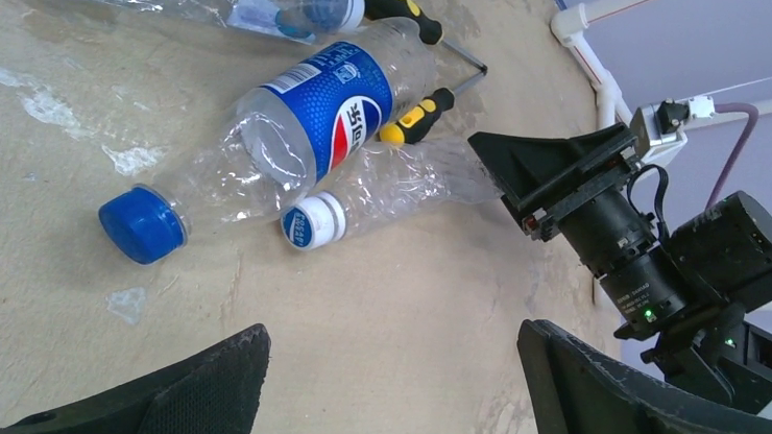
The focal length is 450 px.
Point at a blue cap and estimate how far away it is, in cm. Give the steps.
Pixel: (138, 217)
Edges: (124, 194), (161, 257)
Span in the image = sqrt((161 - 124)^2 + (257 - 194)^2) = 73 px
Physical span: about 2.9 cm
Depth = focal length * physical span / span in the image = 450 * 2.9 / 73 = 17.9 cm
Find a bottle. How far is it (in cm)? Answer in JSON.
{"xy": [304, 119], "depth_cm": 22.5}
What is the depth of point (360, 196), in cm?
29.2
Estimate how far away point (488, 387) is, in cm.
45.1
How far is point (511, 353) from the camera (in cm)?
49.1
